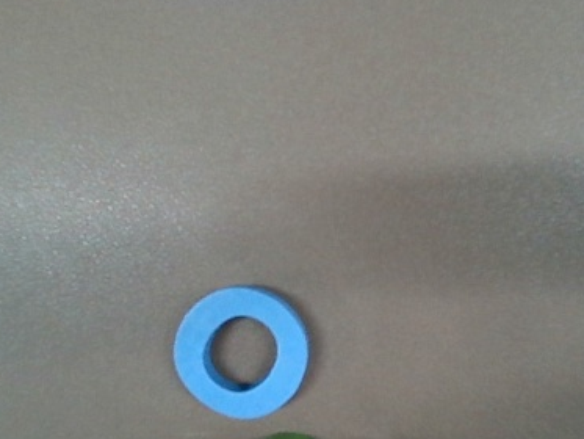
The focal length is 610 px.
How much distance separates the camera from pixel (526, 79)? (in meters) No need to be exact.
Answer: 0.15 meters
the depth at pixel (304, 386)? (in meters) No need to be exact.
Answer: 0.15 meters
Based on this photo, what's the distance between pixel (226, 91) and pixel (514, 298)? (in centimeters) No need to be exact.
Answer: 9 centimeters
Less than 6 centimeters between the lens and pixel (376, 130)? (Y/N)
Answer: N
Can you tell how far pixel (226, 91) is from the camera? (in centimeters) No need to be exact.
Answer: 15 centimeters
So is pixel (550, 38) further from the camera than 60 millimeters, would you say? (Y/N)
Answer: Y
